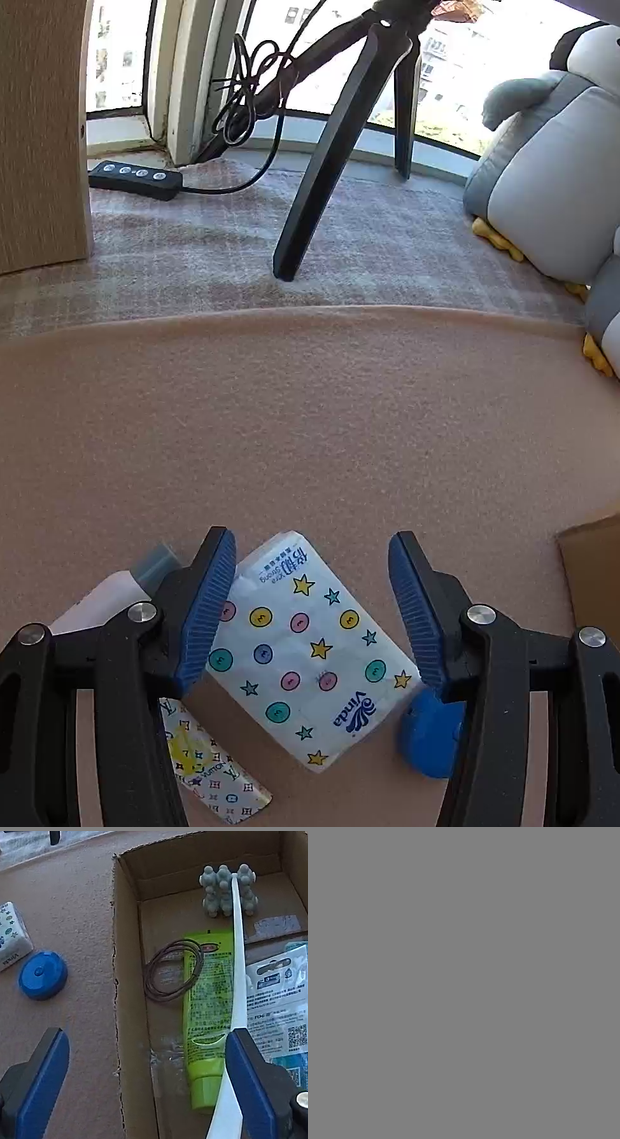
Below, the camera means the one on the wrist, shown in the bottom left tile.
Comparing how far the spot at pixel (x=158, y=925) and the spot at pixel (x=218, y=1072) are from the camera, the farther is the spot at pixel (x=158, y=925).
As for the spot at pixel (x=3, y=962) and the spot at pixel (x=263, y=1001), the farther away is the spot at pixel (x=3, y=962).
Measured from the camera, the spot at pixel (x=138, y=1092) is 20 cm away.
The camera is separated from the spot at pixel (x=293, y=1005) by 20 cm.
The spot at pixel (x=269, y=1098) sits 8 cm from the camera.
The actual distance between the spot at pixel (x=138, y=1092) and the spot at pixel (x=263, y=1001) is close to 10 cm.
